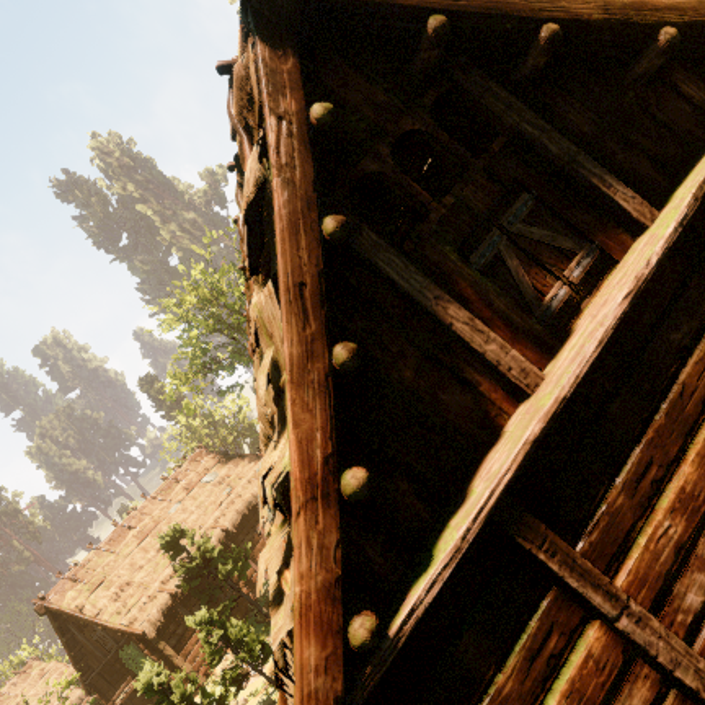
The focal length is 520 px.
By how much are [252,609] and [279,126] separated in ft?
79.4

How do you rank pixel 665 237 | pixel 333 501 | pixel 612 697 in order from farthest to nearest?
pixel 665 237, pixel 612 697, pixel 333 501

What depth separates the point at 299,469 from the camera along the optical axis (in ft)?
11.6

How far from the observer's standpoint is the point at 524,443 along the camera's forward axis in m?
3.91

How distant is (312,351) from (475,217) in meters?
2.18

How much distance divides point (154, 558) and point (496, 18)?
27415 millimetres

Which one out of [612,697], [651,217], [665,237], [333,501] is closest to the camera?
[333,501]

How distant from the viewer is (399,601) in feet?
12.2

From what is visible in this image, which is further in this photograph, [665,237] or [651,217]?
[651,217]

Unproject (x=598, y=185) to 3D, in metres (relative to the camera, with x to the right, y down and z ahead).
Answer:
(2.32, -1.59, 4.97)

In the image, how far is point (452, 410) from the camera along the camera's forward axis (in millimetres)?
4397

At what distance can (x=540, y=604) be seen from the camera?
3.87 m

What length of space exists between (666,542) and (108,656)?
27.3m

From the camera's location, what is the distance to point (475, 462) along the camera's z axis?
14.2 feet

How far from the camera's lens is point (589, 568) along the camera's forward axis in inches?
152

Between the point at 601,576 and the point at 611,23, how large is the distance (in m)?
4.83

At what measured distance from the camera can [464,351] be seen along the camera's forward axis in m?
4.52

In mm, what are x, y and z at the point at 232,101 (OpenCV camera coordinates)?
(-1312, -2740, 5572)

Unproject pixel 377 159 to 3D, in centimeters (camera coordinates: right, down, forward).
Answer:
(23, -177, 472)

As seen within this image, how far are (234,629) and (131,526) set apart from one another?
14.9 metres

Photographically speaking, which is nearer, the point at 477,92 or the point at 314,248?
the point at 314,248

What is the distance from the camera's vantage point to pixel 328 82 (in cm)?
487

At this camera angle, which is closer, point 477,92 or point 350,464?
point 350,464
